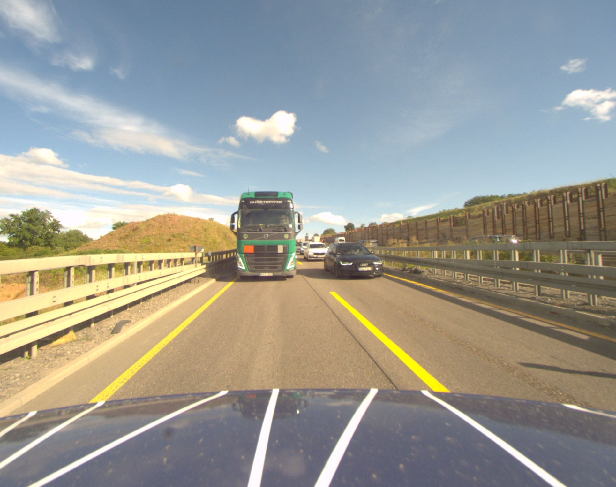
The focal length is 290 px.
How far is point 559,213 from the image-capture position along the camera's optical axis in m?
25.3

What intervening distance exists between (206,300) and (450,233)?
3770 cm

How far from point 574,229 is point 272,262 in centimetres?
2487

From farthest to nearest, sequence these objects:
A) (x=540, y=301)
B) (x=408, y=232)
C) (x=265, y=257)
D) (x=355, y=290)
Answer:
(x=408, y=232) > (x=265, y=257) > (x=355, y=290) > (x=540, y=301)

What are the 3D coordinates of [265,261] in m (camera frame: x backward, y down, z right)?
(-11.19, 0.69, -1.74)

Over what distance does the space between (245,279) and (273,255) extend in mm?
1569

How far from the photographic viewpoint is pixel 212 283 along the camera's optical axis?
11255mm

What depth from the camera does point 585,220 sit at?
2342cm

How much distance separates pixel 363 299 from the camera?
8447 millimetres

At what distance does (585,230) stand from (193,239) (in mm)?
69848

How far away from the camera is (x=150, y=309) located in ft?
22.2

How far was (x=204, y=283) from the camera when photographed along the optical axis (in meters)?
11.4

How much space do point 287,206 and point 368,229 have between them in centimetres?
6282

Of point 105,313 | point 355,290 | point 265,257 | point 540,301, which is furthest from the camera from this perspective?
point 265,257

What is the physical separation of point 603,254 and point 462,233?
110ft

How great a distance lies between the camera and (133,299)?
5.82 metres

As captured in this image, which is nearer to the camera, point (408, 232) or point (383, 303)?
point (383, 303)

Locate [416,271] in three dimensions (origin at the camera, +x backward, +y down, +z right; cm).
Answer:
(-1338, 122, 462)

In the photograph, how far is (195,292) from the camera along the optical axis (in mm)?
9377

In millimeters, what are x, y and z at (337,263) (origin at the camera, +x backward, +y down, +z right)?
(-12201, 819, 1112)

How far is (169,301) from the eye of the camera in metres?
7.80

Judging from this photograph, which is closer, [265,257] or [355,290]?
[355,290]

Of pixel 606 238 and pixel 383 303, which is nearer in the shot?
pixel 383 303
